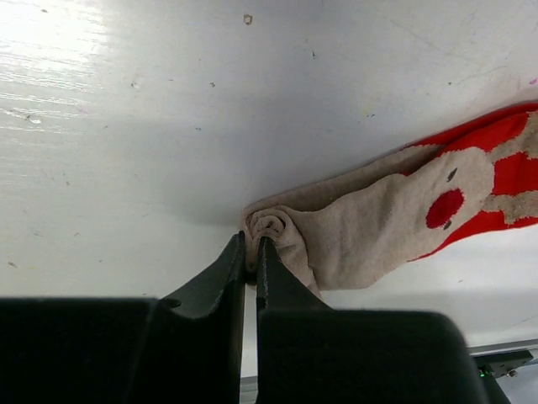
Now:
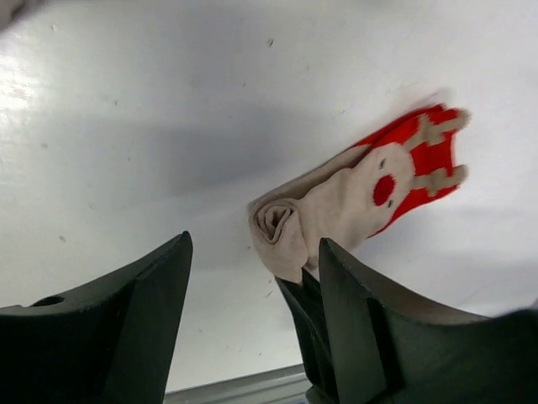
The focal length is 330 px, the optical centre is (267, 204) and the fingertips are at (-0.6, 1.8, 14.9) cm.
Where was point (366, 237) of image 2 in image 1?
[405, 262]
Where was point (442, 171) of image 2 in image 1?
[534, 195]
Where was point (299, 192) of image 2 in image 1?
[314, 200]
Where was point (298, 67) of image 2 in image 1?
[302, 53]
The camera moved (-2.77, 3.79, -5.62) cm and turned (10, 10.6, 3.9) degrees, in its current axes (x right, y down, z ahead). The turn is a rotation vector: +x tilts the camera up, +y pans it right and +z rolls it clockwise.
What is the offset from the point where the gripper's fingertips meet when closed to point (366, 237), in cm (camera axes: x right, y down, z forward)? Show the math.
In image 1: (405, 262)
Lens distortion: small
Without the rotation = (405, 262) rotated by (-10, -10.6, -3.9) degrees = (347, 311)
Shift in y = 311 - 237 = 74 px
Pixels from centre = 311 - 204 = 107 px
Depth = (focal length * move down - pixels from centre * move ahead) / shift = (330 * 3.79 - 107 * (-5.62)) / 74 = (1250.7 - (-601.34)) / 74 = 1852.04 / 74 = 25.0 cm
Right of the camera = (x - centre x) * depth / focal length = (366 - 267) * 25.0 / 330 = 7.5 cm
Down from the camera = (y - centre y) * depth / focal length = (237 - 204) * 25.0 / 330 = 2.5 cm
Offset = (right, down, depth) - fingertips = (7.5, 2.5, 25.0) - (-0.6, 1.8, 14.9) = (8.1, 0.7, 10.1) cm
Between the fingers? no
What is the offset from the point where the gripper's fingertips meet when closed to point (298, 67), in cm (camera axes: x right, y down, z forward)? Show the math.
In image 1: (302, 53)
Lens distortion: small
Without the rotation = (302, 53) rotated by (-10, -10.6, -3.9) degrees = (233, 118)
Shift in x = 233 - 298 = -65 px
Pixels from centre = 233 - 267 = -34 px
Depth = (focal length * move right - pixels from centre * move ahead) / shift = (330 * (-2.77) - (-34) * (-5.62)) / (-65) = (-914.1 - 191.08) / (-65) = -1105.18 / (-65) = 17.0 cm
Right of the camera = (x - centre x) * depth / focal length = (298 - 267) * 17.0 / 330 = 1.6 cm
Down from the camera = (y - centre y) * depth / focal length = (67 - 204) * 17.0 / 330 = -7.1 cm
Offset = (right, down, depth) - fingertips = (1.6, -7.1, 17.0) - (-0.6, 1.8, 14.9) = (2.2, -8.9, 2.1) cm
Between the fingers? no
